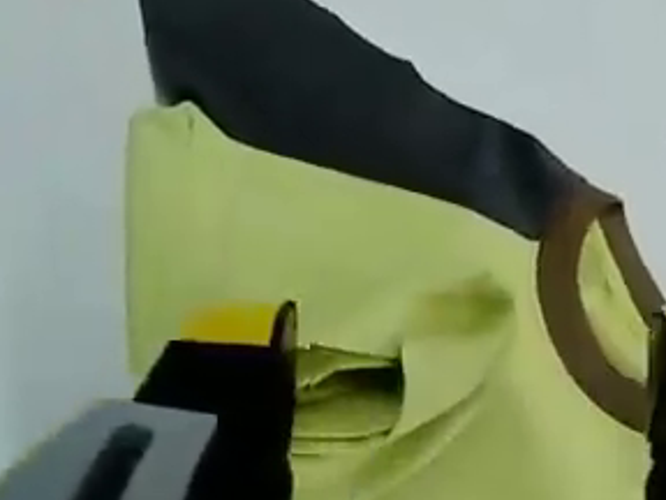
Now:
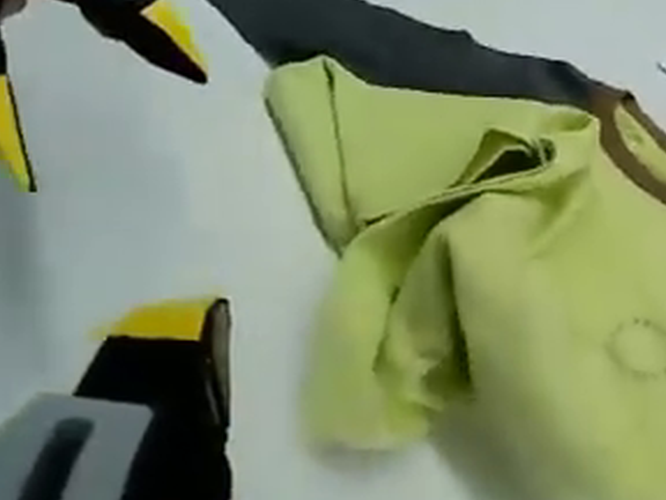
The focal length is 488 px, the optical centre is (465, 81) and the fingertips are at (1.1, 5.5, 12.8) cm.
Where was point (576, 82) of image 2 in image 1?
[542, 179]
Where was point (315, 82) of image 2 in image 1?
[175, 138]
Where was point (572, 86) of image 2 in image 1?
[532, 188]
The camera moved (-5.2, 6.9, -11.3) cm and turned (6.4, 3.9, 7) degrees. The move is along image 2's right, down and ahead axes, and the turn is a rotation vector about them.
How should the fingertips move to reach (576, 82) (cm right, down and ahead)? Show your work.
Same point in image 1: (542, 179)
Lens distortion: small
Corrected for the turn = (542, 179) rotated by (-6.4, -3.9, -7) degrees = (525, 228)
Parallax in y = 228 - 82 = 146 px
Pixels from centre = 228 - 81 = 147 px
Depth = (focal length · move down - pixels from centre · move ahead) / parallax = (488 · 6.9 - 147 · (-11.3)) / 146 = (3367.2 - (-1661.1)) / 146 = 5028.3 / 146 = 34.4 cm
Right of the camera ≈ 8.1 cm
Down from the camera ≈ 0.1 cm
From the fingertips = (right, down, depth) - fingertips = (8.1, 0.1, 34.4) - (1.1, 5.5, 12.8) = (7.0, -5.4, 21.6) cm
Between the fingers? no
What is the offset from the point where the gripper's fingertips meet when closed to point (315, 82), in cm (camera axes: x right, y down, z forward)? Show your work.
Same point in image 1: (175, 138)
Lens distortion: too large to triangulate
Depth ≈ 30.3 cm
Right of the camera ≈ -9.6 cm
Down from the camera ≈ 0.1 cm
From the fingertips = (right, down, depth) - fingertips = (-9.6, 0.1, 30.3) - (1.1, 5.5, 12.8) = (-10.7, -5.4, 17.5) cm
Between the fingers? no
